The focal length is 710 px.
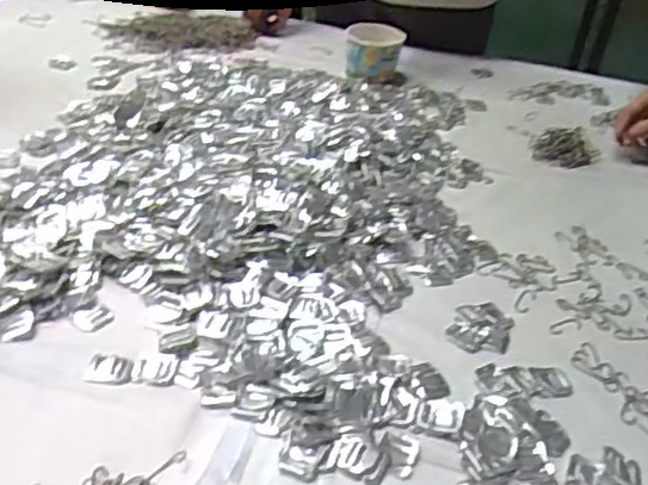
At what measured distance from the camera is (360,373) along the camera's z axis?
608 mm

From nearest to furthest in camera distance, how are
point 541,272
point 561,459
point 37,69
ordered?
point 561,459 → point 541,272 → point 37,69

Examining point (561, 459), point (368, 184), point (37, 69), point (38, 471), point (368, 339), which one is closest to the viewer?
point (38, 471)

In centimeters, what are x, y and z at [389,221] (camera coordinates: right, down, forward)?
(7.4, -2.4, 80.4)

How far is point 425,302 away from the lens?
716 mm

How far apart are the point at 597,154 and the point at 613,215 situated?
0.17 m

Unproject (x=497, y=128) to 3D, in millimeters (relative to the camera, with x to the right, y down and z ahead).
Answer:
(262, -174, 1083)

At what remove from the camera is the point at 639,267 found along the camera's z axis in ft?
2.66

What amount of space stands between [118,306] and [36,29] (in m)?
0.83

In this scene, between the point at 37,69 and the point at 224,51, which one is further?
the point at 224,51

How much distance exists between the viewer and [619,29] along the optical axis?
198.1 centimetres

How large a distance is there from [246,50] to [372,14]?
12.20 inches

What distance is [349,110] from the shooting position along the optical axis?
43.00 inches

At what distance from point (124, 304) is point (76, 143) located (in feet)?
1.09

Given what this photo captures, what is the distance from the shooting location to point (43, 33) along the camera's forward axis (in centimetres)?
126.8

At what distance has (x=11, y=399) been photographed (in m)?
0.56

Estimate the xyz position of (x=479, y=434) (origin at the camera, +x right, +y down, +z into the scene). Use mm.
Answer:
(123, 152, 563)

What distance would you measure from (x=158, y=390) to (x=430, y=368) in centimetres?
23.5

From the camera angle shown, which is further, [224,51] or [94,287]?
[224,51]

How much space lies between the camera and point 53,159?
0.89m

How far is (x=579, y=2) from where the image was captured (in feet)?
7.50

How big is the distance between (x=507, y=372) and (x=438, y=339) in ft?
0.24

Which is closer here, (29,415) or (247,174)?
(29,415)
